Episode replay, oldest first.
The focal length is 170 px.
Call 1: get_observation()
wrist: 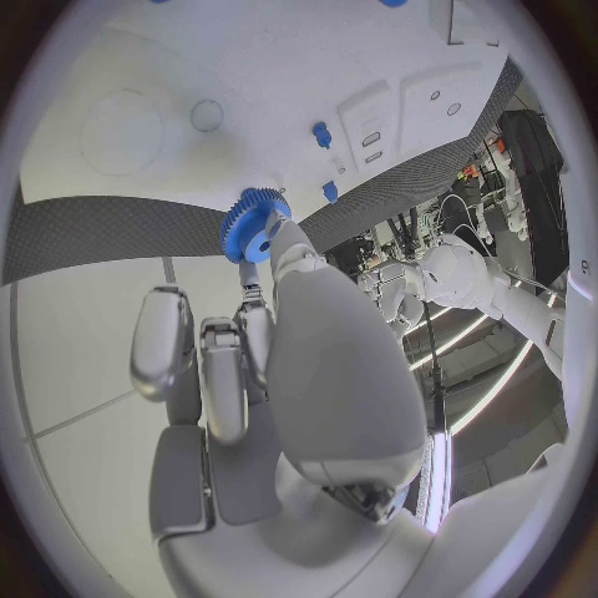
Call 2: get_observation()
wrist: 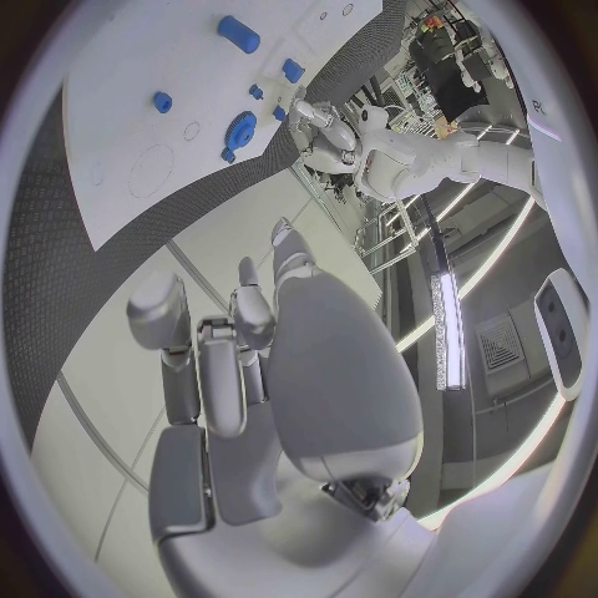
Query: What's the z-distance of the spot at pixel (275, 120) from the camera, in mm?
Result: 291
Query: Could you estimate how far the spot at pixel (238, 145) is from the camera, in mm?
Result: 236
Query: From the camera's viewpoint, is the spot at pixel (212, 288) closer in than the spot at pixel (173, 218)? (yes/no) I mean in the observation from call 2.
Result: no
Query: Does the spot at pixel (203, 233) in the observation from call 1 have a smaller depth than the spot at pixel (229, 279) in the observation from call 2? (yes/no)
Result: yes
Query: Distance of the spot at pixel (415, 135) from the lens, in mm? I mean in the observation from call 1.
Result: 149
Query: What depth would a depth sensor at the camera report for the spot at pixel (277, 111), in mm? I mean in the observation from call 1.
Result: 105
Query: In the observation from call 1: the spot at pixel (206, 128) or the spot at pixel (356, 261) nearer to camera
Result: spot at pixel (206, 128)
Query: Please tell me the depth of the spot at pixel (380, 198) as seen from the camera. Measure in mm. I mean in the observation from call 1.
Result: 360
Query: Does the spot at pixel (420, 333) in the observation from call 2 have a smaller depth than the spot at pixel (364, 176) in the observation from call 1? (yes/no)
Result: no
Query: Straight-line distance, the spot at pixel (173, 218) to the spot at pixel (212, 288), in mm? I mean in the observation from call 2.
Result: 818
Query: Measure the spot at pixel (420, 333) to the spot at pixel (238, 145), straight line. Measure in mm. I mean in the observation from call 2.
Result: 1786
